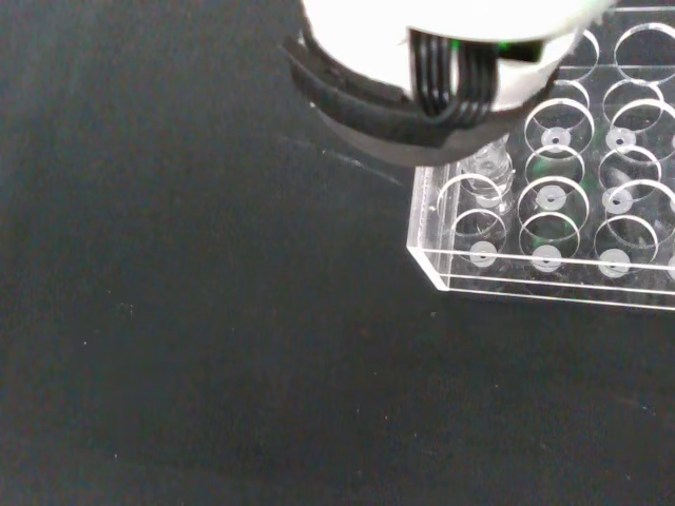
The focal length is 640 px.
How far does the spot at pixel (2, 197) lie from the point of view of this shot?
33.9 centimetres
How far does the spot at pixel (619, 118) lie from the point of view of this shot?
25.8 centimetres
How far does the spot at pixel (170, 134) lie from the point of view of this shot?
31.9 centimetres
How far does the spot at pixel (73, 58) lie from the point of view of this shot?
34.7 centimetres
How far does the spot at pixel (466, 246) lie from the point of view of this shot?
26.2 centimetres
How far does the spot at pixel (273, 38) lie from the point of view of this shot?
31.5 centimetres
